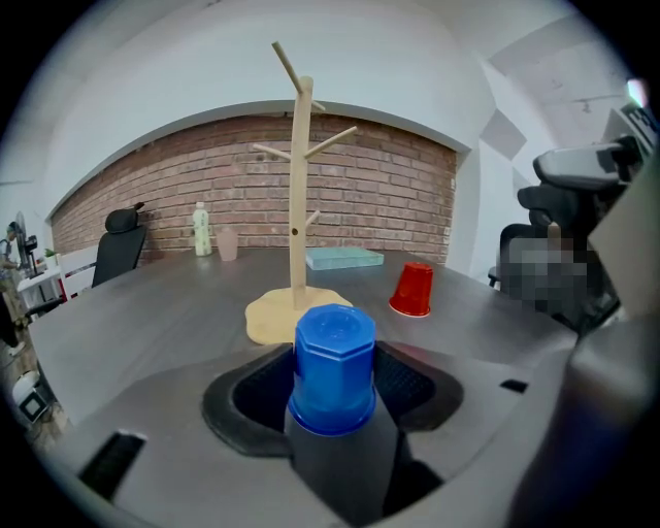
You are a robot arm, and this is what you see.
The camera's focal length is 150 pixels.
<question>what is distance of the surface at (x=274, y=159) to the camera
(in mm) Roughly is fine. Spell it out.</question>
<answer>Six hundred thirty-six millimetres</answer>
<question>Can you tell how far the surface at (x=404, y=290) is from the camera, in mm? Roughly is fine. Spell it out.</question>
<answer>Two hundred thirty-seven millimetres</answer>
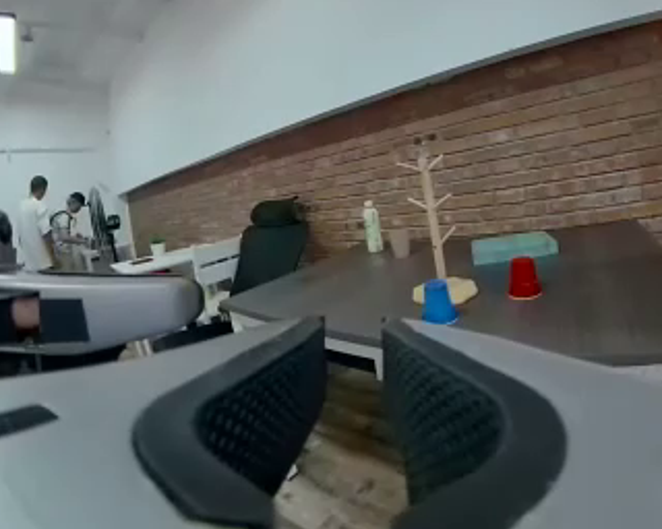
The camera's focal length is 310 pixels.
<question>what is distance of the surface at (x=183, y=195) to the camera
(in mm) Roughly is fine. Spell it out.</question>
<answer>Two thousand eight hundred twenty-four millimetres</answer>
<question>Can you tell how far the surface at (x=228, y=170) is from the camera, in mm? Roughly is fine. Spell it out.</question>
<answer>Two thousand two hundred fifteen millimetres</answer>
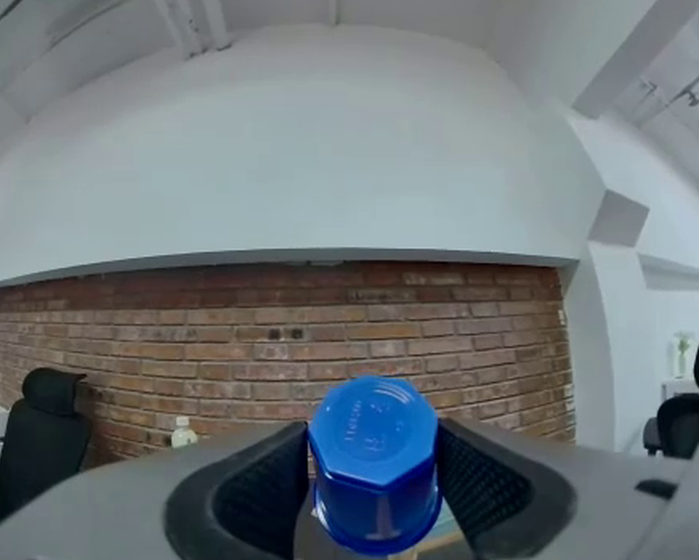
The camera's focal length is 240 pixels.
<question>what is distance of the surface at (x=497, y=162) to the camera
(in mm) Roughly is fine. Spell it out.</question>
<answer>Eight hundred eleven millimetres</answer>
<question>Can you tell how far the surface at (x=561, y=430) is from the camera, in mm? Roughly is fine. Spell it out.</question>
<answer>Six hundred twenty-six millimetres</answer>
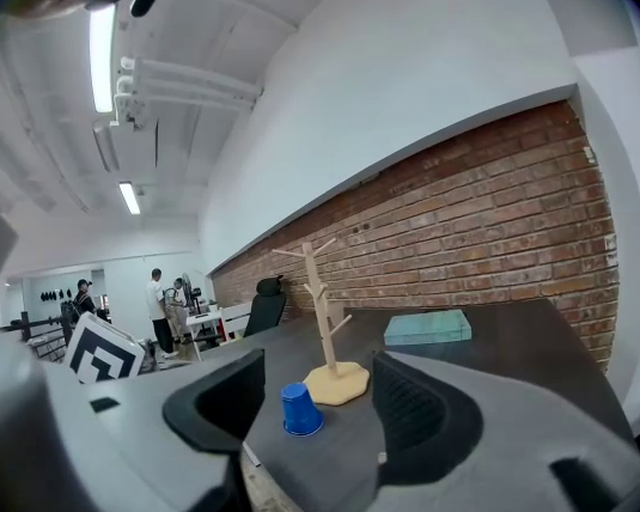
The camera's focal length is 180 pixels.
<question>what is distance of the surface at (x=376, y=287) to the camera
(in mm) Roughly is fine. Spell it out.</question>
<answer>Nine hundred twenty-one millimetres</answer>
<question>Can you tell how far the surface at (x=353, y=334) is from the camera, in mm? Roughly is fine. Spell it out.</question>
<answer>Six hundred fifty-five millimetres</answer>
